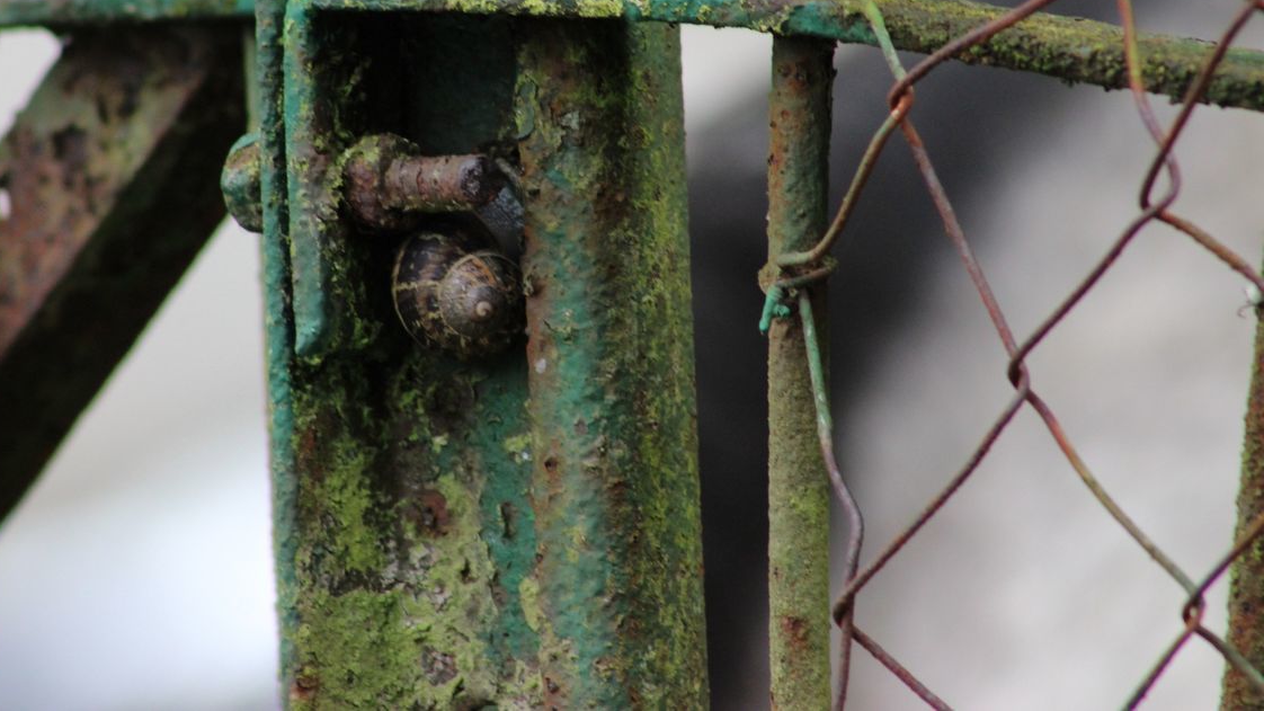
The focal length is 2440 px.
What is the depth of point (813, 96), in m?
0.464
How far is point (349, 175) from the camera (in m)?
0.501
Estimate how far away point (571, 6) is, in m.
0.467
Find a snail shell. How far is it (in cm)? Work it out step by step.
Position in the image: (456, 293)
Endpoints: (403, 242), (510, 344)
Size in pixels = √((510 - 403)² + (344 - 242)²) = 148 px
True size ≈ 3.0 cm
Depth = focal length · true size / size in pixels = 2440 · 3.0 / 148 = 49.5 cm
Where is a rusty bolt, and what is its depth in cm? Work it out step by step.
Position in the image: (414, 181)
Endpoints: (345, 180), (501, 183)
Size in pixels = √((501 - 345)² + (183 - 180)²) = 156 px
True size ≈ 3.2 cm
Depth = focal length · true size / size in pixels = 2440 · 3.2 / 156 = 50.1 cm
